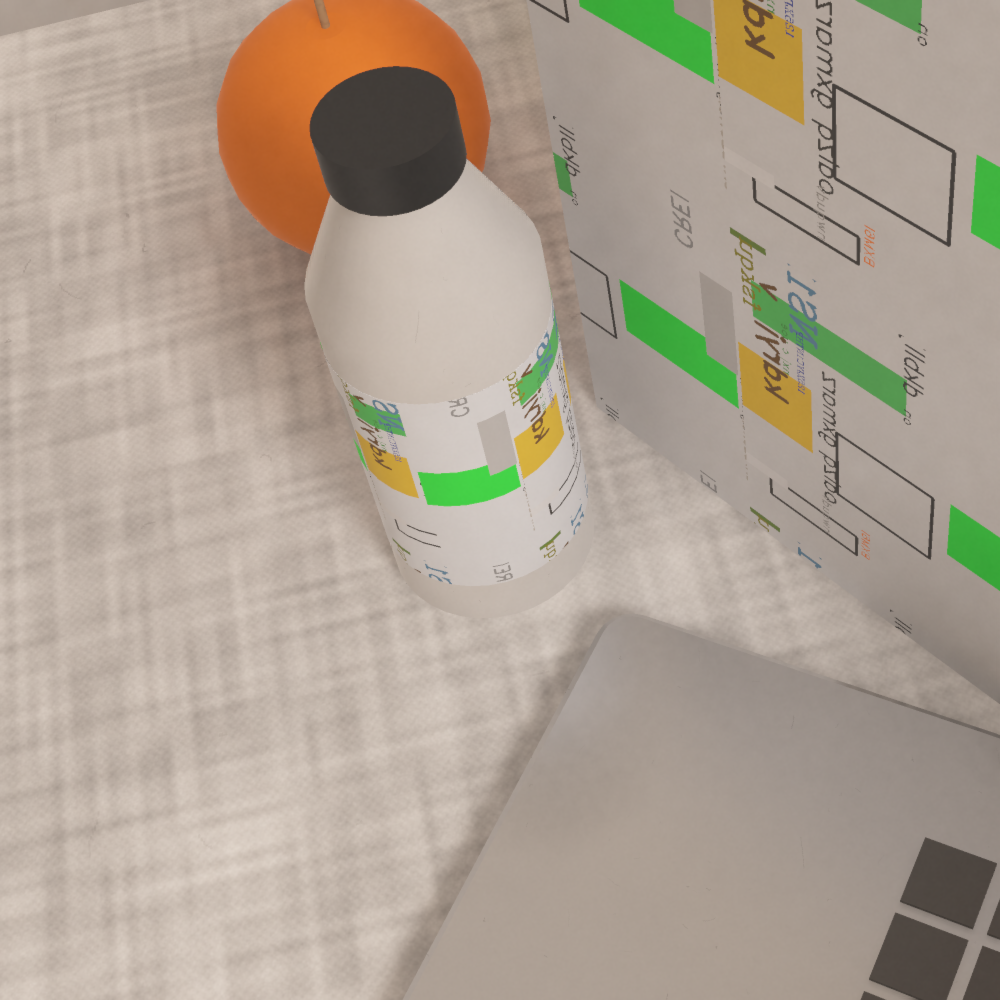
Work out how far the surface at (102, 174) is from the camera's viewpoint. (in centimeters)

59.4 cm

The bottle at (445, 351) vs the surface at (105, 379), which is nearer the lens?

the bottle at (445, 351)

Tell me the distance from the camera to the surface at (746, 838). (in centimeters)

41.2 cm

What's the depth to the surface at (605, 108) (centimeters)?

39.9 cm

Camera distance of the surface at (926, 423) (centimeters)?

38.0 cm

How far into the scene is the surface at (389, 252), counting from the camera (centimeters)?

38.0 cm

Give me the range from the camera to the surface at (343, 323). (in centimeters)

39.3 cm

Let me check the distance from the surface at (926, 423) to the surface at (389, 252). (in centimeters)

11.6 cm

